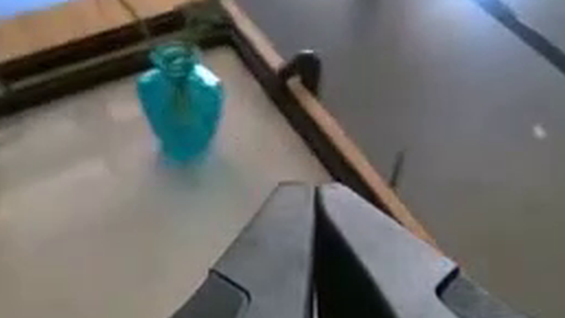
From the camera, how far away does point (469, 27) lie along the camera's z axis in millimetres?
2328

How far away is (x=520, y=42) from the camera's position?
228.5 centimetres

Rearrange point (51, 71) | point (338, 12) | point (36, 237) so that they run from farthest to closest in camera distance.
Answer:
point (338, 12)
point (51, 71)
point (36, 237)

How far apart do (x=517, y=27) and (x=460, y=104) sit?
0.451 meters

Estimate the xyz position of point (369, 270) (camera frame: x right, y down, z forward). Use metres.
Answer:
(0.009, 0.012, 0.077)

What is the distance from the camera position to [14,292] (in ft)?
2.135

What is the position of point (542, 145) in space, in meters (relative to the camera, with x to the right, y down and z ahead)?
(0.713, -0.040, 1.986)

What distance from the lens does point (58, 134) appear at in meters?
0.784

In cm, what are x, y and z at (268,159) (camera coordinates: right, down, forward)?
(-1.6, -0.2, 77.2)

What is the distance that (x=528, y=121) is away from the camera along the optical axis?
205.0 cm

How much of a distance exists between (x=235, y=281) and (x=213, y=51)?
830 millimetres

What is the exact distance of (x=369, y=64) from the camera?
2183 millimetres

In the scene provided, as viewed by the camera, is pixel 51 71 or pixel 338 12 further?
pixel 338 12

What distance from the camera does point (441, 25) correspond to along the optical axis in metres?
2.332

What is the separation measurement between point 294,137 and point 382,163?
3.773ft

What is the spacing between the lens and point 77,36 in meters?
0.869

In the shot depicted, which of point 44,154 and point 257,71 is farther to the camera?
point 257,71

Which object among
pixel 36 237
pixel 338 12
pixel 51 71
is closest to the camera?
pixel 36 237

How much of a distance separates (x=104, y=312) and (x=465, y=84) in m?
1.694

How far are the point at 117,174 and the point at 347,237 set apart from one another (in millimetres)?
688

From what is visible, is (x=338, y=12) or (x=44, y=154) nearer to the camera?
(x=44, y=154)

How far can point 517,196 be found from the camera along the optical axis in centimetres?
186.4

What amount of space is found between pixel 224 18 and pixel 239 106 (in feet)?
0.464
